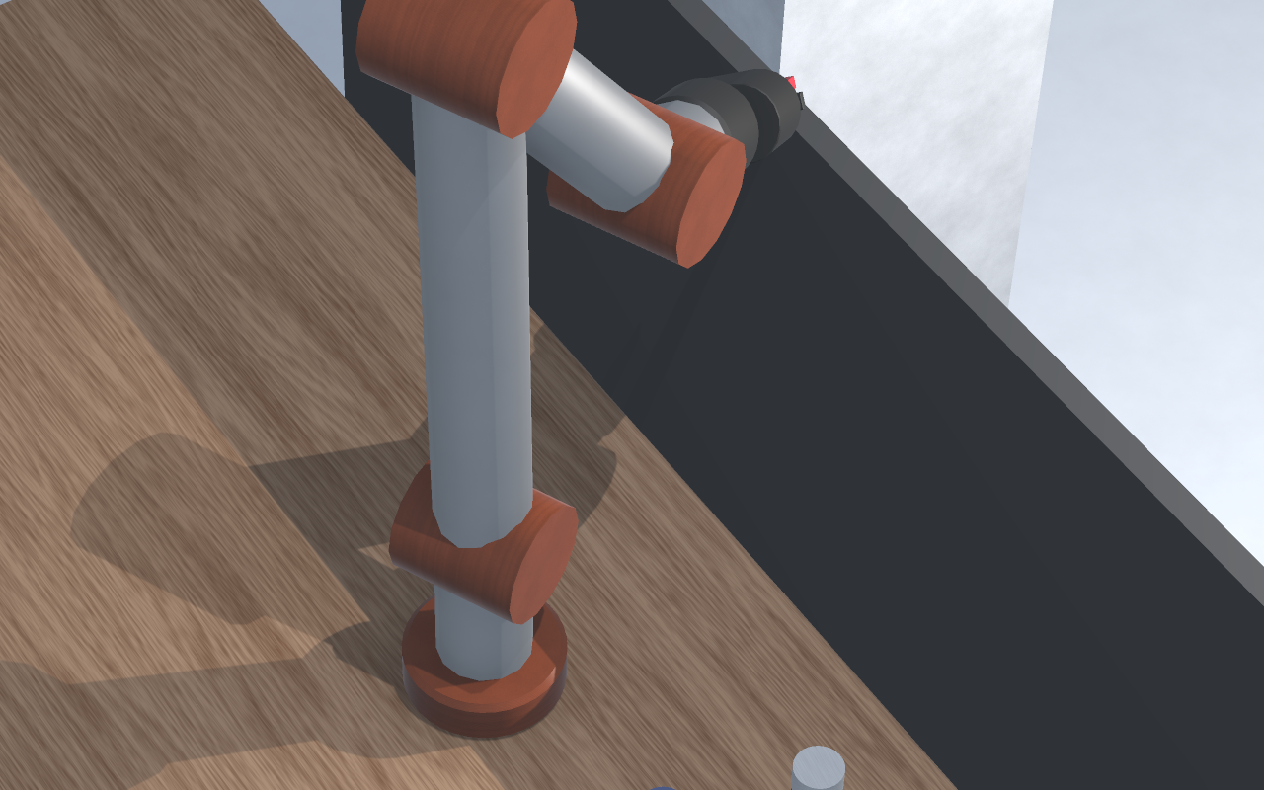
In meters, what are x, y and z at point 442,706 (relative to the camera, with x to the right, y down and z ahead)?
(-0.121, 0.199, 2.450)

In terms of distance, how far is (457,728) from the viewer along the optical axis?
246.1 centimetres

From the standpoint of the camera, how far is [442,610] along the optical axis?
2422 millimetres

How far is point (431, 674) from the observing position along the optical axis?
2458 millimetres

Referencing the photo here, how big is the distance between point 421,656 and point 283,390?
0.278 metres

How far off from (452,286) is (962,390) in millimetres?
474

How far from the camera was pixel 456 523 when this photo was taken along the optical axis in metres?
2.339

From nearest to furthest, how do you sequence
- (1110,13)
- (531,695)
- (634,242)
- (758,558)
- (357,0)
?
(634,242) < (531,695) < (758,558) < (357,0) < (1110,13)

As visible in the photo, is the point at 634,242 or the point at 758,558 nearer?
the point at 634,242

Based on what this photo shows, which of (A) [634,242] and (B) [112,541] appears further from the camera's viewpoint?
(B) [112,541]

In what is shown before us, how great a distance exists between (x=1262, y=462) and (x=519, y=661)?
1.463 meters

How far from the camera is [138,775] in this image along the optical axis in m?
2.443

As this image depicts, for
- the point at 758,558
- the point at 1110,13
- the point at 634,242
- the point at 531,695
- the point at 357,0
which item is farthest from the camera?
the point at 1110,13

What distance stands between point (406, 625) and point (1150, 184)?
1.690 metres

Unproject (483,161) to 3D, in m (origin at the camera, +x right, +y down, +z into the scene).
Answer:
(-0.081, -0.127, 2.086)

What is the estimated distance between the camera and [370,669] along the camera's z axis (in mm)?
2503

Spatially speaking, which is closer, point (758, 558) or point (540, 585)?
point (540, 585)

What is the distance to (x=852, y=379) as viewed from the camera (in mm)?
2644

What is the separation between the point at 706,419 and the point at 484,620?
0.510 m

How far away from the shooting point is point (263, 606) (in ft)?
8.315

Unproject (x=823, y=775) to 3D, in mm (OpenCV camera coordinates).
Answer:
(108, 216, 2174)

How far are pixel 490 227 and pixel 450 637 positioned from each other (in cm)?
39.5

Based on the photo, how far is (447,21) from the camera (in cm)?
201.4
